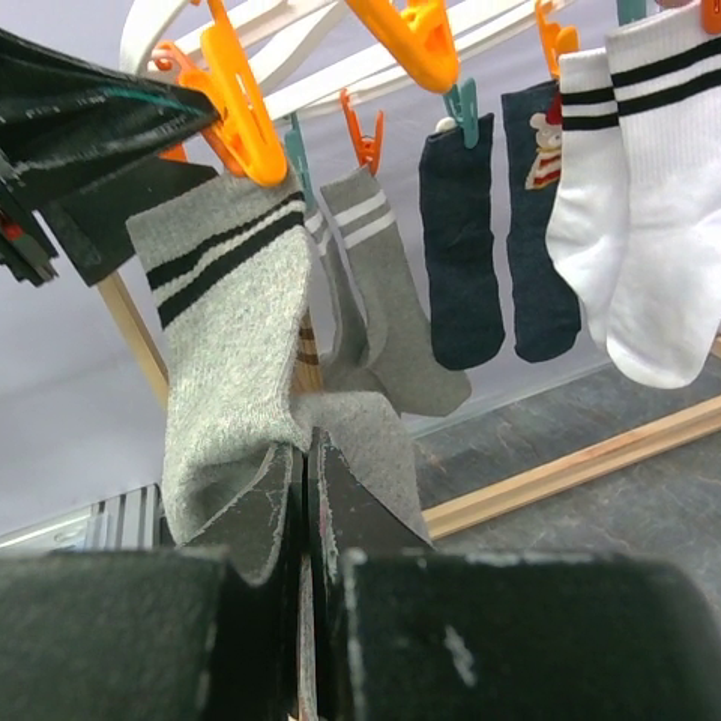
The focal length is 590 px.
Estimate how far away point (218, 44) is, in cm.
21.5
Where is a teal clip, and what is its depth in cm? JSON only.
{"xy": [461, 98], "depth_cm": 38.2}
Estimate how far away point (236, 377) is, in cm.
18.4
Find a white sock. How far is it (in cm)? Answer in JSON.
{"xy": [699, 191], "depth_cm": 33.4}
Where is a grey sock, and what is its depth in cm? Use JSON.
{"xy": [421, 386], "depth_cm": 52.0}
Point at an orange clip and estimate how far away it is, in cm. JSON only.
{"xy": [558, 41], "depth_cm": 32.0}
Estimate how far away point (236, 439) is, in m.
0.156
